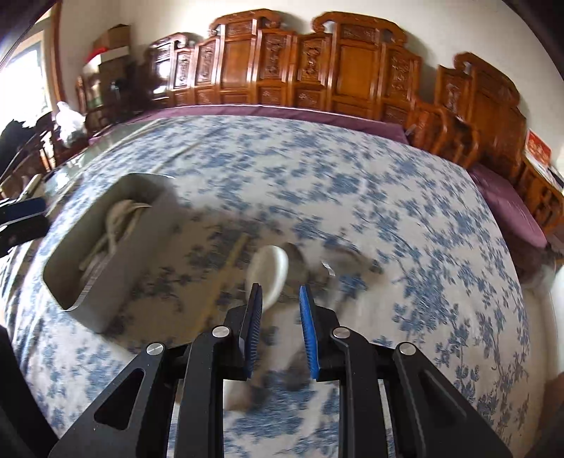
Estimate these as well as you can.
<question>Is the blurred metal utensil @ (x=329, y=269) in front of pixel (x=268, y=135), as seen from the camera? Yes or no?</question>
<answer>yes</answer>
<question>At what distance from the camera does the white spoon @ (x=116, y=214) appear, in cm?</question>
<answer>23.1 centimeters</answer>
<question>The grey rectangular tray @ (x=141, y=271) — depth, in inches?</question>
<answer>8.1 inches</answer>
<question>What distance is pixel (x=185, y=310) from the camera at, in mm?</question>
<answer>186 millimeters</answer>
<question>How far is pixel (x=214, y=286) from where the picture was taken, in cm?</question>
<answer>20.5 centimeters</answer>
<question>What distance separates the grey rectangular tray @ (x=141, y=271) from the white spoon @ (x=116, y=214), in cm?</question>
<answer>9.8 centimeters</answer>
